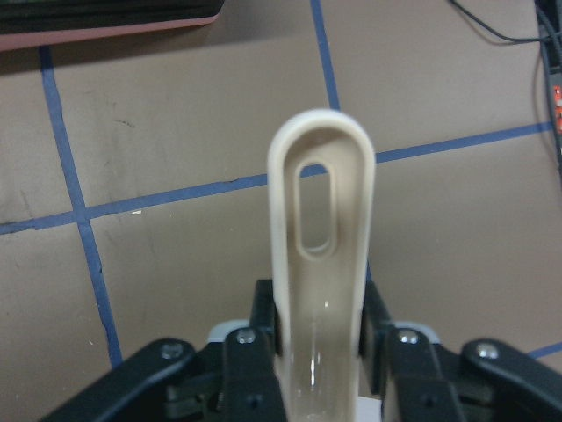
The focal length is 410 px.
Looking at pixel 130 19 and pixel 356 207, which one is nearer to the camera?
pixel 356 207

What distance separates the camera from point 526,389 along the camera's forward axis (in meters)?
0.09

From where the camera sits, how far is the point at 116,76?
0.35 meters

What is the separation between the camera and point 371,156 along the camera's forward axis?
12.4 cm

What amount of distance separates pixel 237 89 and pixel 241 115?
0.03 meters

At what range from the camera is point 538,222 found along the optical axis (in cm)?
42.8

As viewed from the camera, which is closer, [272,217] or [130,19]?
[272,217]

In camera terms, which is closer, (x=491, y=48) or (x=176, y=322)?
(x=176, y=322)

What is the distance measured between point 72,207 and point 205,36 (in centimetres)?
19.1

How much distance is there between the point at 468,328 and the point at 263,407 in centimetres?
38.5

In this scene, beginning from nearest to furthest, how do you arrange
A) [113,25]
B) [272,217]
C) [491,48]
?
[272,217], [113,25], [491,48]

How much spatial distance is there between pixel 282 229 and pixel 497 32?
16.56 inches

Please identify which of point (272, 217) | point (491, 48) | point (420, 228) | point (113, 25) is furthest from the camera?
point (491, 48)

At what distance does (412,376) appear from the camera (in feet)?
0.29

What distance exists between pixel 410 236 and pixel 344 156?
0.947 feet

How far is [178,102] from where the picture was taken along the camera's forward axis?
35.8cm

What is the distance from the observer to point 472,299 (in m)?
0.41

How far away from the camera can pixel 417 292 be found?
15.64 inches

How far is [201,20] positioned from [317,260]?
280 mm

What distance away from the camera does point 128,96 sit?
35.1cm

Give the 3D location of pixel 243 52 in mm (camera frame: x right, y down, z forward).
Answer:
(-38, -146, 376)

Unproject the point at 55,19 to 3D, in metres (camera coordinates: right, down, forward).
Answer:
(-0.168, -0.139, 0.295)

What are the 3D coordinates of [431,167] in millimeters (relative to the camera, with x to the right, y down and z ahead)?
(146, -42, 404)
